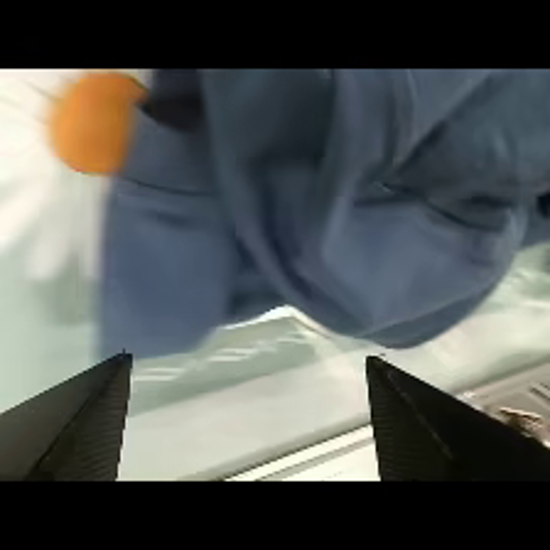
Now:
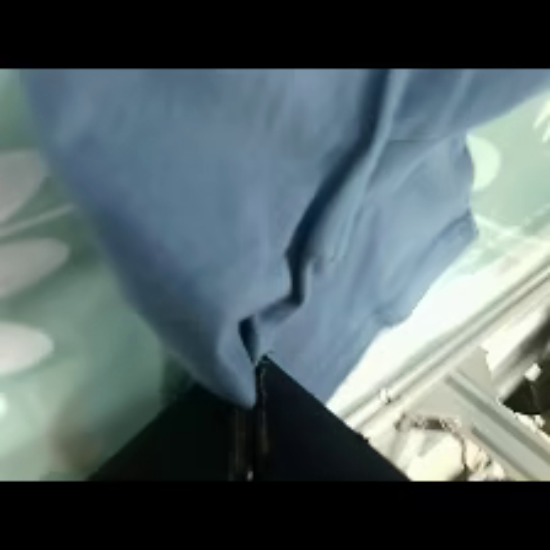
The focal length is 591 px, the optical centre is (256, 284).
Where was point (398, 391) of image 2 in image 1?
[481, 394]
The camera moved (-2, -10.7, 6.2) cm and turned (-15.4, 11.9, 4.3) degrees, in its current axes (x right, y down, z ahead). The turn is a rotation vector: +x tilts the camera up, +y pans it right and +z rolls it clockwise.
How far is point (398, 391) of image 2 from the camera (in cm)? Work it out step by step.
Same point in image 1: (481, 394)
Lens distortion: small
Without the rotation = (481, 394) rotated by (15.4, -11.9, -4.3) degrees = (348, 220)
Disparity in y = 220 − 391 = -171 px
Pixels from centre = 220 − 284 = -64 px
Depth = (focal length × move down − pixels from centre × move ahead) / disparity = (591 × (-10.7) − (-64) × 6.2) / (-171) = (-6323.7 − (-396.8)) / (-171) = -5926.9 / (-171) = 34.7 cm
